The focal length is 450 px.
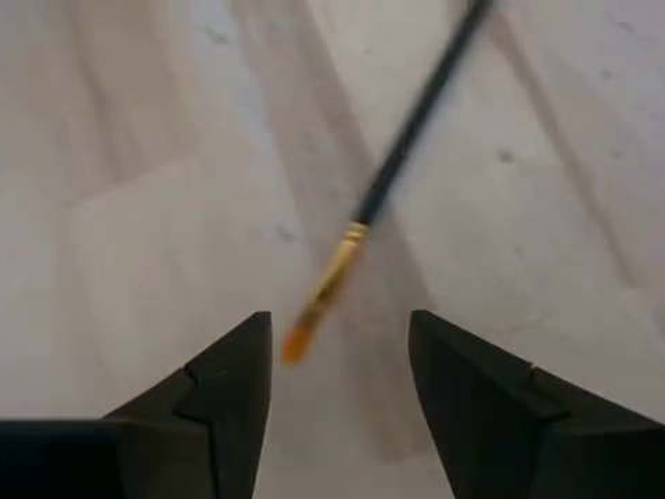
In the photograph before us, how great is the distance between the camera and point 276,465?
0.403 feet

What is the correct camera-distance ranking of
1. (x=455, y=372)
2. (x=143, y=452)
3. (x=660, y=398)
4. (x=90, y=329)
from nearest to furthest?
(x=143, y=452), (x=455, y=372), (x=660, y=398), (x=90, y=329)

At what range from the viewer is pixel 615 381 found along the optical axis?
116mm

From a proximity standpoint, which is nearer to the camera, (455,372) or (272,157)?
(455,372)

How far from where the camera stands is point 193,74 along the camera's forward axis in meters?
0.14

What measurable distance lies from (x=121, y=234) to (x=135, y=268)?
0.039 ft

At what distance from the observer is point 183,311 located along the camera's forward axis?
132mm

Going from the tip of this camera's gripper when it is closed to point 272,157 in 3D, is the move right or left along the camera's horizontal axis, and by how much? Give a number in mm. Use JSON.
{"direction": "left", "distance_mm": 20}

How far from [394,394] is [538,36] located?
0.347 ft

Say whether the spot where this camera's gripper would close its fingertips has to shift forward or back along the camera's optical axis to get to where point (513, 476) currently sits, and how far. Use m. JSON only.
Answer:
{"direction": "back", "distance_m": 0.043}

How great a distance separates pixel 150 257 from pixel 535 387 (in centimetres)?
11.0

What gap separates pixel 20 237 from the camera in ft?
0.47

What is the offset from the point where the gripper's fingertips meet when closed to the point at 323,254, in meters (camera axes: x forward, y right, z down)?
(0.019, -0.004, -0.018)

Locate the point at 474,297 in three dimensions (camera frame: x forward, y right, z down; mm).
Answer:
(122, 37, 13)

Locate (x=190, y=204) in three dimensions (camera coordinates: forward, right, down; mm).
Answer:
(136, -44, -14)

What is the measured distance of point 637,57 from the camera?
4.93 inches

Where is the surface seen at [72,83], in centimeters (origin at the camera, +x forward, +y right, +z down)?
(14.7, -8.9, -5.7)

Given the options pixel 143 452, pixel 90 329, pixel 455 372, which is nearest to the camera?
pixel 143 452

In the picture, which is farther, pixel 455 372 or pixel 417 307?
pixel 417 307

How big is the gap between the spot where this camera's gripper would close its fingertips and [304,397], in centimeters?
2.8

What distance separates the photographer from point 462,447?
81 millimetres

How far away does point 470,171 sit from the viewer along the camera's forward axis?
127 millimetres

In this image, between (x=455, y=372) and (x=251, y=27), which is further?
(x=251, y=27)

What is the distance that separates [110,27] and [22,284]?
0.09 metres

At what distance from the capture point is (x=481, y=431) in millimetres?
75

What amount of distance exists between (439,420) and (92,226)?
117 mm
